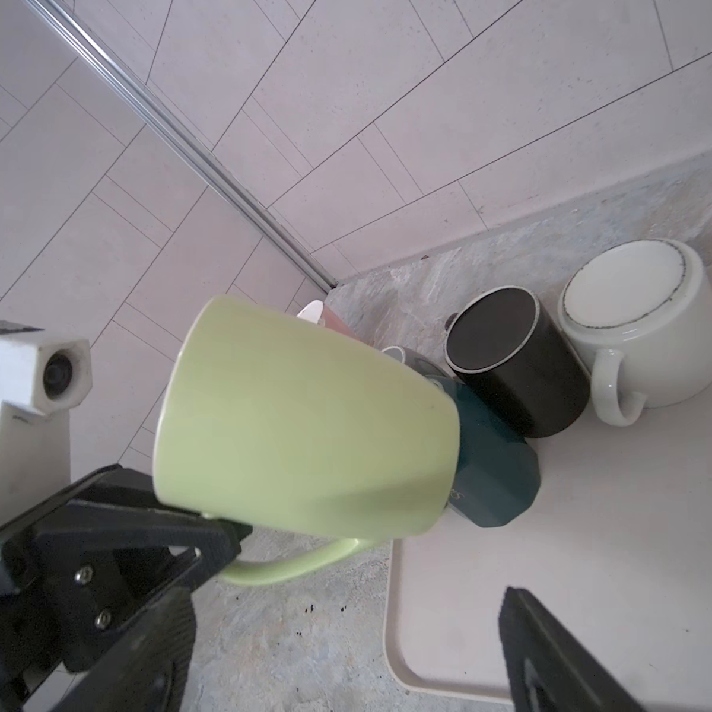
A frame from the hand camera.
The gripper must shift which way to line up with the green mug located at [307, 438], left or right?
left
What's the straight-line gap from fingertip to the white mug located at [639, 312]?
25.3 cm
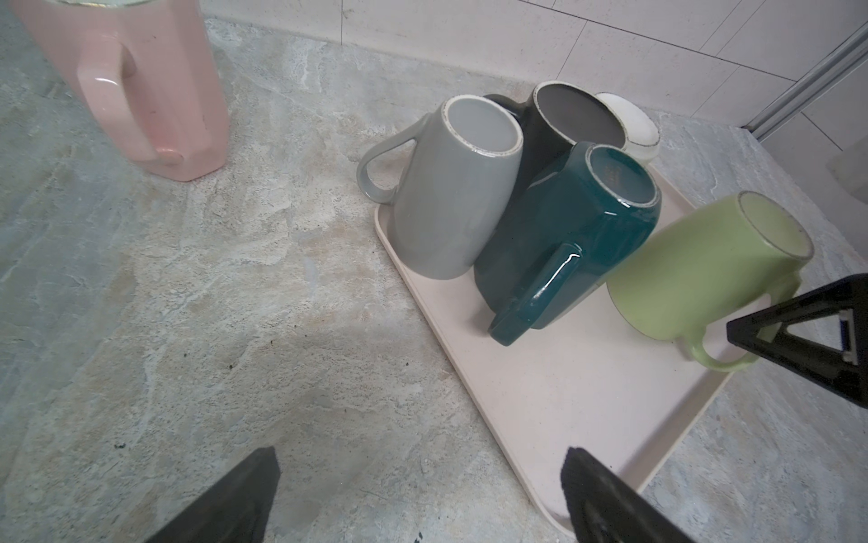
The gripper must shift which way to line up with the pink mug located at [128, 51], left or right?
left
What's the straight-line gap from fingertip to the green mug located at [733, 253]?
25.6 cm
